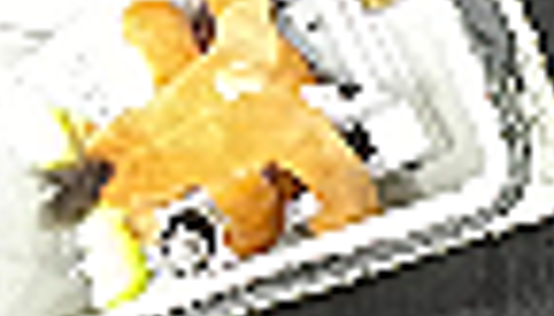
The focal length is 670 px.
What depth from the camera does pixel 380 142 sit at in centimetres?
44.0

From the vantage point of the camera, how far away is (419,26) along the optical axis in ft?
1.557

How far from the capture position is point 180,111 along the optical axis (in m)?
0.393

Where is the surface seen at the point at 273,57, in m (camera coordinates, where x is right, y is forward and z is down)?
(-0.001, 0.380, -0.056)

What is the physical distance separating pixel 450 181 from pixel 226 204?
0.519ft

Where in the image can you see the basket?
[527, 134]

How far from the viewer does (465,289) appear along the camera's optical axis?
47.1 centimetres

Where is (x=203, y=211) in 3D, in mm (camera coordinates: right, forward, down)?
(-45, 442, 35)

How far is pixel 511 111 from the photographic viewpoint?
294 millimetres

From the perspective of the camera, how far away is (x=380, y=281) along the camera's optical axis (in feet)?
1.656

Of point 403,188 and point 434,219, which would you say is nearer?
point 434,219

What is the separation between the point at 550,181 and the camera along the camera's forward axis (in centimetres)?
35.3

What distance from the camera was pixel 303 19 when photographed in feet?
1.394

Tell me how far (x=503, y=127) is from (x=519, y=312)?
0.686ft

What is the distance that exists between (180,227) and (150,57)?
0.108 meters

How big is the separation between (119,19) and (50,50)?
11.8 centimetres

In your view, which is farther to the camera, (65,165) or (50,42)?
(50,42)
